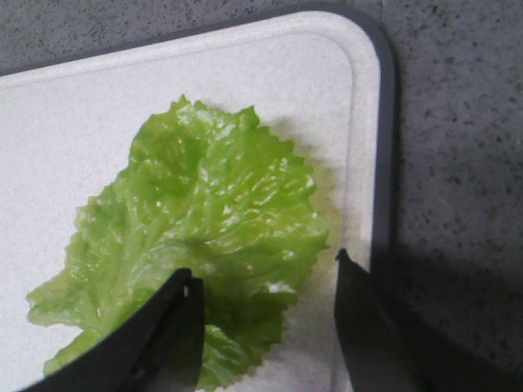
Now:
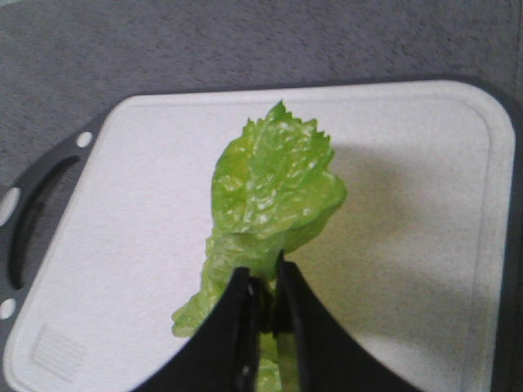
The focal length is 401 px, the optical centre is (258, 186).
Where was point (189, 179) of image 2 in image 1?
[30, 173]
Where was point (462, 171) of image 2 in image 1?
[325, 118]
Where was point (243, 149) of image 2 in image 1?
moved
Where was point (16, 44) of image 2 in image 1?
out of view
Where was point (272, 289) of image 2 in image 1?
moved
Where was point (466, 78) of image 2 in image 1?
[327, 6]
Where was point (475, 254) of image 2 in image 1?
[342, 216]
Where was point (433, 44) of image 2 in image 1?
out of view
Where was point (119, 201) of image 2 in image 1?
out of view
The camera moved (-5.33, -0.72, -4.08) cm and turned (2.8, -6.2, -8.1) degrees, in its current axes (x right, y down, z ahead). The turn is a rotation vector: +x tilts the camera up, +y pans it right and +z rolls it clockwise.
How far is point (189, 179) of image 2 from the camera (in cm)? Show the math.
Same point in image 1: (30, 173)
Lens distortion: small
Without the rotation = (30, 173) rotated by (-2.8, 6.2, 8.1) degrees = (87, 165)
Shift in x = 87 − 189 = -102 px
Pixels from centre = 87 − 258 = -171 px
Depth = (focal length × move right − pixels from centre × move ahead) ÷ shift = (401 × (-5.33) − (-171) × (-4.08)) ÷ (-102) = (-2137.33 − 697.68) ÷ (-102) = -2835.01 ÷ (-102) = 27.8 cm
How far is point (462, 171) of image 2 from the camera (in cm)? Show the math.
Same point in image 1: (325, 118)
Lens distortion: small
Without the rotation = (325, 118) rotated by (-2.8, 6.2, 8.1) degrees = (378, 150)
Shift in x = 378 − 462 = -84 px
Pixels from centre = 378 − 258 = 120 px
Depth = (focal length × move right − pixels from centre × move ahead) ÷ shift = (401 × (-5.33) − 120 × (-4.08)) ÷ (-84) = (-2137.33 − (-489.6)) ÷ (-84) = -1647.73 ÷ (-84) = 19.6 cm
